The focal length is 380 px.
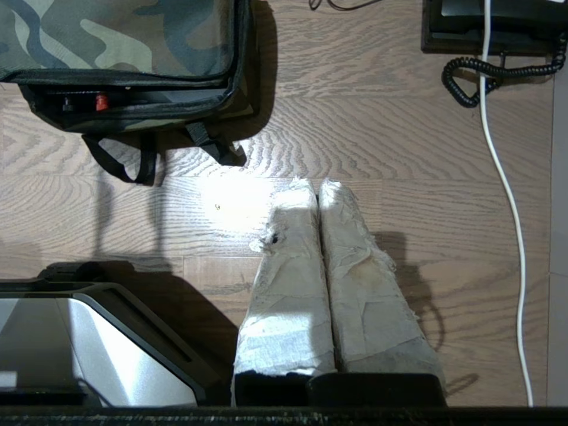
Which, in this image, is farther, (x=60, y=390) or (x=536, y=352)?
(x=536, y=352)

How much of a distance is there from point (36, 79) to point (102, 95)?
0.248 ft

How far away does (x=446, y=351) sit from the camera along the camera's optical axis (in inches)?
25.09

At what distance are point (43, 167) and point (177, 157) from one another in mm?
232

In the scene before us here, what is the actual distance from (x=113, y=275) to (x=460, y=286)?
1.914ft

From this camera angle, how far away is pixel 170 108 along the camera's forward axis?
0.485 meters

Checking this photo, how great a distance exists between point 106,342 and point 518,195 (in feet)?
2.090

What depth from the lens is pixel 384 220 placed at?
63.5cm

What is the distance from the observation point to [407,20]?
0.630 metres

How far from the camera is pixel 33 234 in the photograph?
25.62 inches

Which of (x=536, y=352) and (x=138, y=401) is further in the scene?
(x=536, y=352)

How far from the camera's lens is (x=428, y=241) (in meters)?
0.633

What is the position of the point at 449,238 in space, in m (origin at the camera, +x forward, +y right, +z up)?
(0.631, 0.275, -0.043)

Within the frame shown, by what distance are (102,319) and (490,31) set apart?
2.147 feet

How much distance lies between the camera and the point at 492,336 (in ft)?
2.081

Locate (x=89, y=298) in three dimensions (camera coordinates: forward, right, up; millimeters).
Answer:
(397, -203, -90)

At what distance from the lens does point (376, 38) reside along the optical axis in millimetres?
632

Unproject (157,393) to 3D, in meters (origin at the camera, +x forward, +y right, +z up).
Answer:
(0.400, -0.134, -0.190)

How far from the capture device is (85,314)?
395 millimetres

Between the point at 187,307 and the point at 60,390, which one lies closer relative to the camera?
the point at 60,390

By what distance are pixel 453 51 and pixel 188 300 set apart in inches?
23.69
